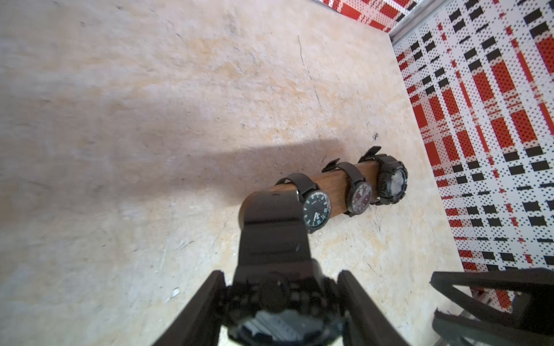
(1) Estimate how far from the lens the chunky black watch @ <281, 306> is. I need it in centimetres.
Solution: 6.3
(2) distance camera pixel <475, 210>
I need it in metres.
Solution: 0.522
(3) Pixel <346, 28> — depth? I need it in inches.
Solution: 18.8
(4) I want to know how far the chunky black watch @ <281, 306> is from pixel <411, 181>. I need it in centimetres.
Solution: 50.1
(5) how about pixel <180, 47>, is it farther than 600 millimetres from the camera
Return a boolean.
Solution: False
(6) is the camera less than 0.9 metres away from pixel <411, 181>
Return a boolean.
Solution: True
